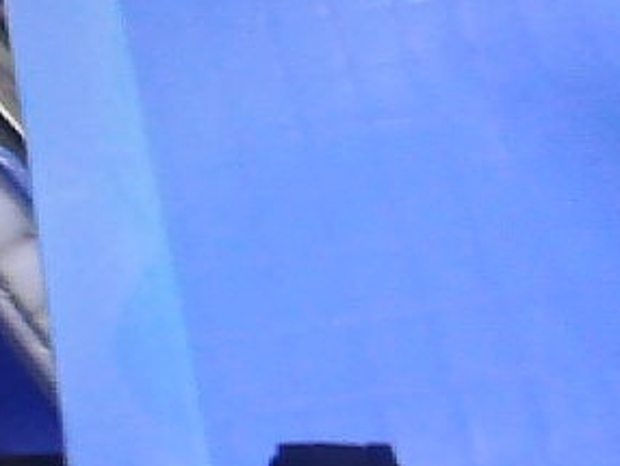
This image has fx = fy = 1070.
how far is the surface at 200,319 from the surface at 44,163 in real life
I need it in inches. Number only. 7
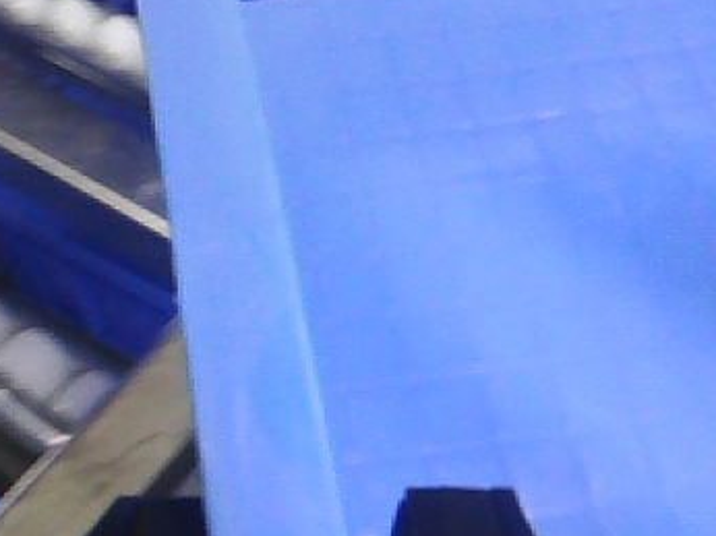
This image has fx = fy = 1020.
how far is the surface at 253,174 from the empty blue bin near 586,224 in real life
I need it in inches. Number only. 8
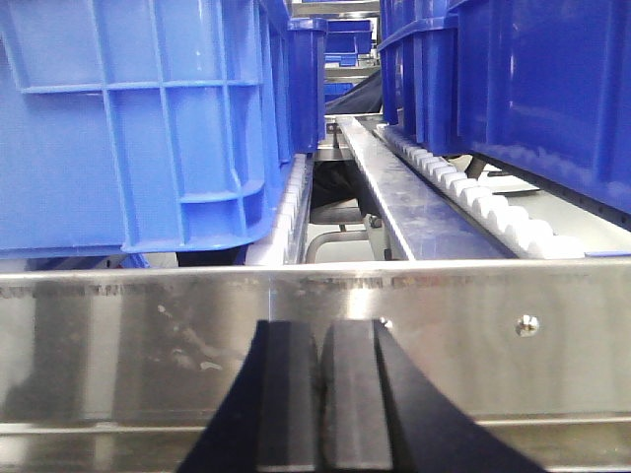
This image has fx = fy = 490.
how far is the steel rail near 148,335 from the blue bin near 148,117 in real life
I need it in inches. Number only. 4
